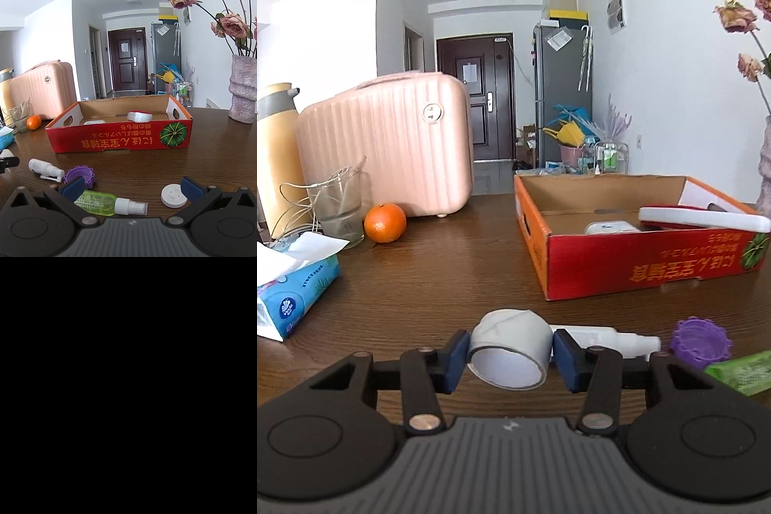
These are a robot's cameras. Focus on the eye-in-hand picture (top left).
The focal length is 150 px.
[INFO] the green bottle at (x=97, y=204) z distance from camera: 167 millimeters
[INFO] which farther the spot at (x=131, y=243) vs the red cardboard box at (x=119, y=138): the red cardboard box at (x=119, y=138)
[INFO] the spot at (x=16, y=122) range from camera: 488 millimeters
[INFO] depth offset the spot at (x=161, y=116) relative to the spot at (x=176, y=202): 314 millimeters
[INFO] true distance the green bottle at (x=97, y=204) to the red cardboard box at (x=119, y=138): 159 millimeters
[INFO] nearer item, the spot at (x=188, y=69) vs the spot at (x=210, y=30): the spot at (x=210, y=30)
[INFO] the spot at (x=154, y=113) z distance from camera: 512 millimeters
